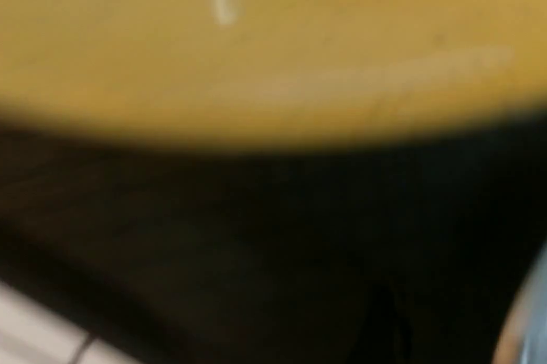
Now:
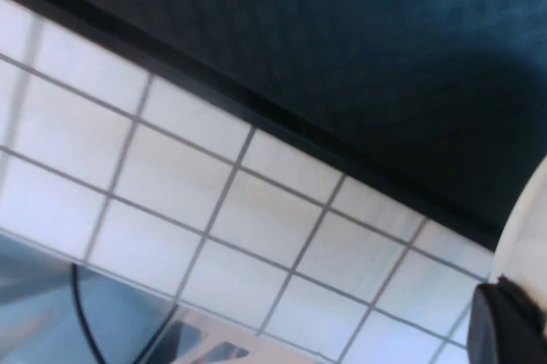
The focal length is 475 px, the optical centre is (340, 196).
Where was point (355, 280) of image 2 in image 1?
out of view
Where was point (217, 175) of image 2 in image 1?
out of view
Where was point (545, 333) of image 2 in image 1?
on the gripper
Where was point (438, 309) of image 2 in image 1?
out of view
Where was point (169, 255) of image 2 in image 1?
out of view
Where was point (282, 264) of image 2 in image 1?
out of view
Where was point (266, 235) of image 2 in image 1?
out of view
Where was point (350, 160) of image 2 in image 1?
out of view
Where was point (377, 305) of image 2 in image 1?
out of view
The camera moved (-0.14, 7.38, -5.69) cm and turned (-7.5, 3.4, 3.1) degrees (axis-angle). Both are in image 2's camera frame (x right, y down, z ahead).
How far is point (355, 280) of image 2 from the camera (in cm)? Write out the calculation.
Same point in image 1: out of view, so can't triangulate
Depth by eye ≈ 25.6 cm
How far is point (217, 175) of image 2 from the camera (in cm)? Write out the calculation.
Same point in image 1: out of view, so can't triangulate
Depth by eye ≈ 23.0 cm
